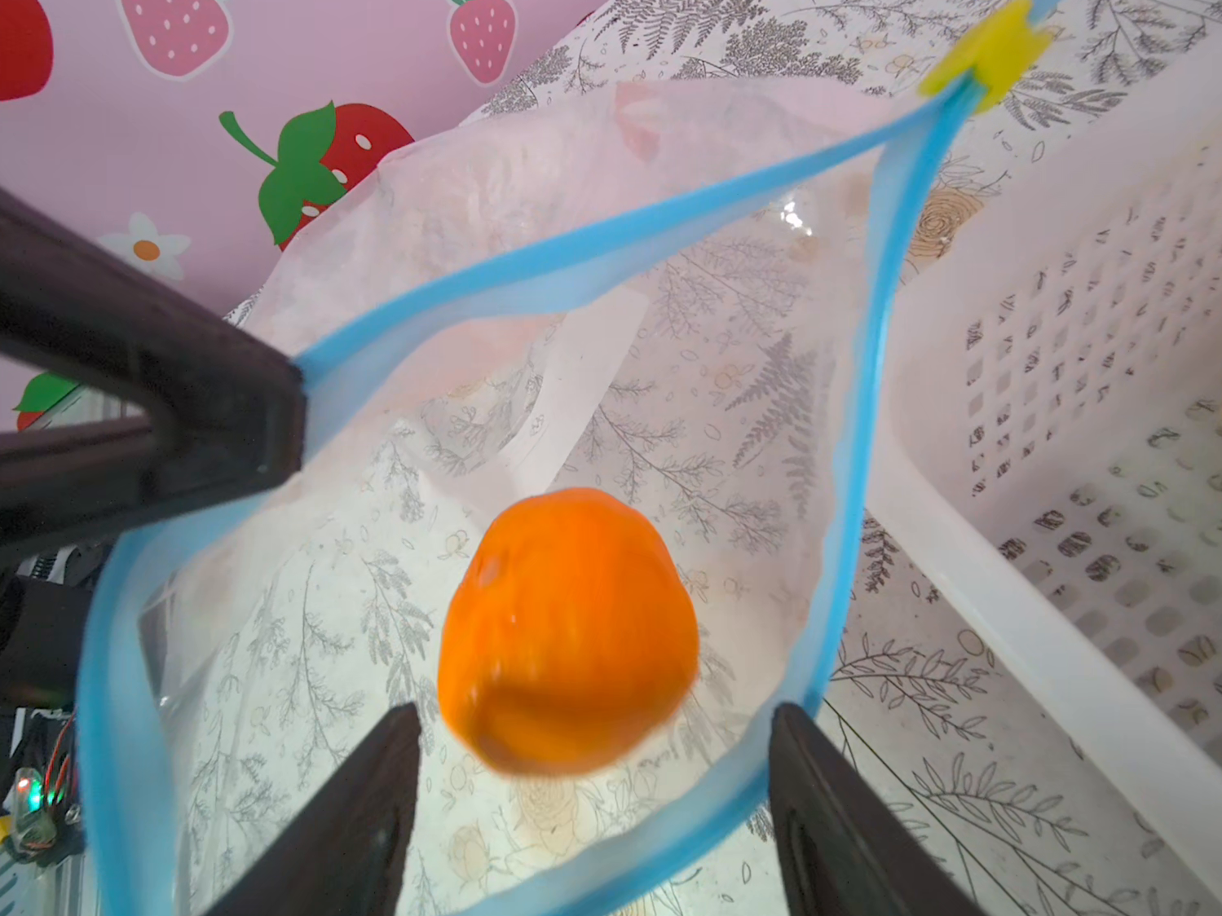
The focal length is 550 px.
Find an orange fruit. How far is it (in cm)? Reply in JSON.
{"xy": [588, 668], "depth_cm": 10.0}
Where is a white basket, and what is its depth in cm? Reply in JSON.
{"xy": [1071, 335], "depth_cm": 16.5}
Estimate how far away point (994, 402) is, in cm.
16.8
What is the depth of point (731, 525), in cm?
24.0
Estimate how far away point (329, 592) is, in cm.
30.8
